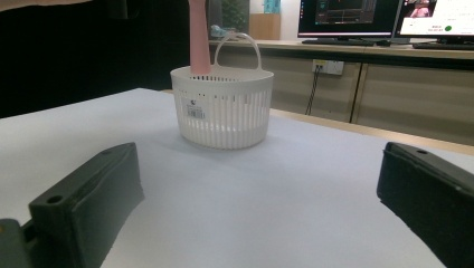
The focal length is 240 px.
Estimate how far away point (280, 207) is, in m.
0.241
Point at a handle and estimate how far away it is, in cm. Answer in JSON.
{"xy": [233, 35], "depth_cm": 38.9}
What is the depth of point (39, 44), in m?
0.925
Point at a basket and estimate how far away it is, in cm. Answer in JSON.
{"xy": [223, 97], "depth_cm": 31.5}
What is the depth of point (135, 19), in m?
1.285
